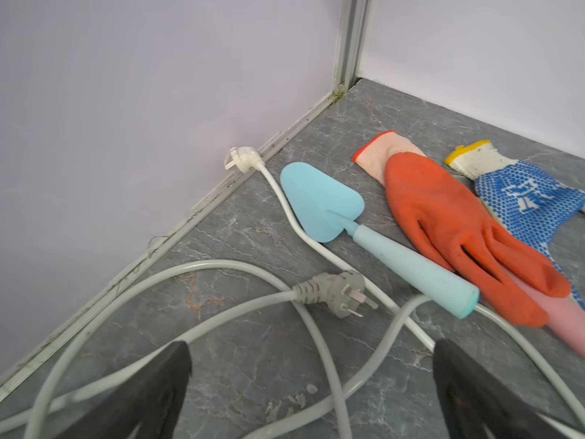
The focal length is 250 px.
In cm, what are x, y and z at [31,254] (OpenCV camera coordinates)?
(-20.1, 2.5, 20.4)

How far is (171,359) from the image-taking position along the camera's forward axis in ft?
0.286

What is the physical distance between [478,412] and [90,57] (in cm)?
27.5

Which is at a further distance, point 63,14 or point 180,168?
point 180,168

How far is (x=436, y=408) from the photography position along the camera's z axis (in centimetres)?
16.6

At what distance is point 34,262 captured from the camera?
0.207 meters

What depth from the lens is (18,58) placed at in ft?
0.511

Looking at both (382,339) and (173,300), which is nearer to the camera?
(382,339)

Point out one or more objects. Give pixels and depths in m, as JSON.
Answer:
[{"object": "blue trowel", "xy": [315, 205], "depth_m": 0.246}]

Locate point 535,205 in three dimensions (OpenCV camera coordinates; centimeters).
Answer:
(25.8, -1.4, 24.7)

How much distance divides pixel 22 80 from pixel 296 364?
9.75 inches

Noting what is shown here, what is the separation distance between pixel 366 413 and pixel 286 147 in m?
0.267

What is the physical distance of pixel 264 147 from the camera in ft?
1.209

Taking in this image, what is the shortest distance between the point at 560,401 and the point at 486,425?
0.589ft

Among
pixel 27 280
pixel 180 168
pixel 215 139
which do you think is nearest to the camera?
pixel 27 280

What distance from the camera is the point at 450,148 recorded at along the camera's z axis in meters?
0.319

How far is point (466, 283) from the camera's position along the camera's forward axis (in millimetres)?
172

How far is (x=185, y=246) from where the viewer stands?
0.242 metres
